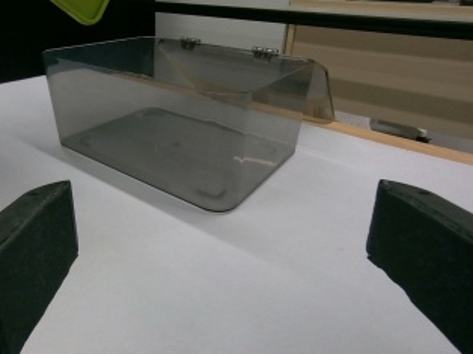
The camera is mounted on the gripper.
**Question:** Where should a robot be, right or left of the lime green tray located at (80, 11), to push it away from the side edge of the picture it's nearest?
Options: left | right
**Answer:** left

**Question:** Which side edge, left or right, could the lime green tray located at (80, 11) reach only after the longer sideways trip?
Options: right | left
**Answer:** right

